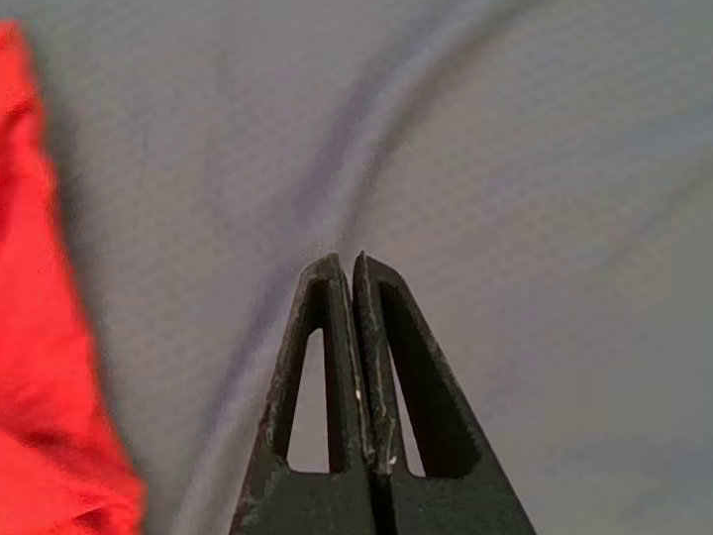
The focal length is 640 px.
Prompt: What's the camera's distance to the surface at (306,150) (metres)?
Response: 0.287

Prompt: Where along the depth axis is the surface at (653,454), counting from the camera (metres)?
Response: 0.286

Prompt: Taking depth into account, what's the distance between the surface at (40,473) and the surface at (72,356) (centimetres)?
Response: 4.8

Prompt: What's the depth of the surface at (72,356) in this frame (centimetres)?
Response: 25.6

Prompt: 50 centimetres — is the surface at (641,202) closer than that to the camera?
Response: Yep

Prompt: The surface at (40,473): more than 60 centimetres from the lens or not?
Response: Nope

